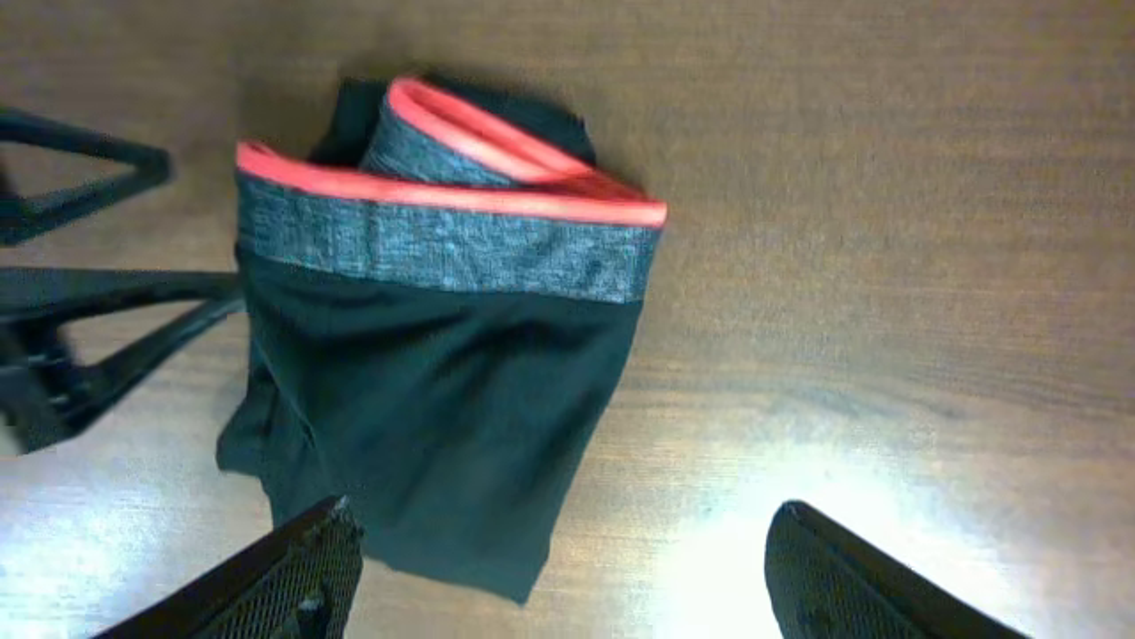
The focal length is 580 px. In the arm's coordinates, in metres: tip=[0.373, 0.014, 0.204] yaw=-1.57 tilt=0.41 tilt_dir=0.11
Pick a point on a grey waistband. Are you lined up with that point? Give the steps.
Grey waistband: at (463, 251)
Spot straight below the gripper: (581, 378)
Error right in the picture ≈ -0.057 m
Error up in the picture ≈ 0.062 m
Picture right, in the arm's axes = (cos(yaw), sin(yaw)) = (cos(-1.57), sin(-1.57)) = (0.001, -1.000)
Picture up, in the arm's axes = (-sin(yaw), cos(yaw)) = (1.000, 0.001)
Move = error right × picture right + error up × picture up = -0.057 × (0.001, -1.000) + 0.062 × (1.000, 0.001) = (0.062, 0.057) m
New position = tip + move = (0.373, 0.014) + (0.062, 0.057) = (0.435, 0.071) m
Distance to move = √(0.062² + 0.057²) = 0.084 m
Lined up (within 0.02 m)? 0.084 ≥ 0.02, so no
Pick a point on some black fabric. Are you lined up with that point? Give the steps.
Black fabric: at (431, 391)
Spot straight below the gripper: (581, 378)
Error right in the picture ≈ -0.074 m
Error up in the picture ≈ -0.007 m
Picture right, in the arm's axes = (cos(yaw), sin(yaw)) = (cos(-1.57), sin(-1.57)) = (0.001, -1.000)
Picture up, in the arm's axes = (-sin(yaw), cos(yaw)) = (1.000, 0.001)
Move = error right × picture right + error up × picture up = -0.074 × (0.001, -1.000) + (-0.007) × (1.000, 0.001) = (-0.007, 0.074) m
New position = tip + move = (0.373, 0.014) + (-0.007, 0.074) = (0.366, 0.088) m
Distance to move = √((-0.007)² + 0.074²) = 0.074 m
Lined up (within 0.02 m)? 0.074 ≥ 0.02, so no
